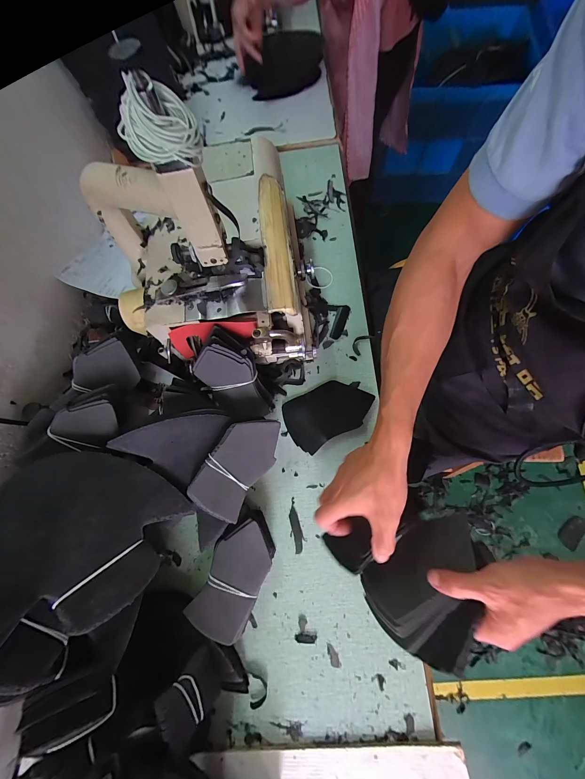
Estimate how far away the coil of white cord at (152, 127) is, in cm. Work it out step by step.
Endpoints: (146, 74), (147, 164)
True size ≈ 7.2 cm
Apparent size = √((147 - 146)² + (164 - 74)²) = 90 px
Focal length ≈ 270 px
Distance from the camera = focal length × true size / apparent size = 270 × 7.2 / 90 = 21.6 cm
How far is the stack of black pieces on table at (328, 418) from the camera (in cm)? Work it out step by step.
Endpoints: (294, 443), (374, 395)
True size ≈ 15.7 cm
Apparent size = √((374 - 294)² + (443 - 395)²) = 93 px
Distance from the camera = focal length × true size / apparent size = 270 × 15.7 / 93 = 45.6 cm
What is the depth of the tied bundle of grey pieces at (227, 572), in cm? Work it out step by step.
Endpoints: (262, 512), (202, 635)
True size ≈ 19.6 cm
Apparent size = √((262 - 202)² + (635 - 512)²) = 137 px
Distance from the camera = focal length × true size / apparent size = 270 × 19.6 / 137 = 38.6 cm
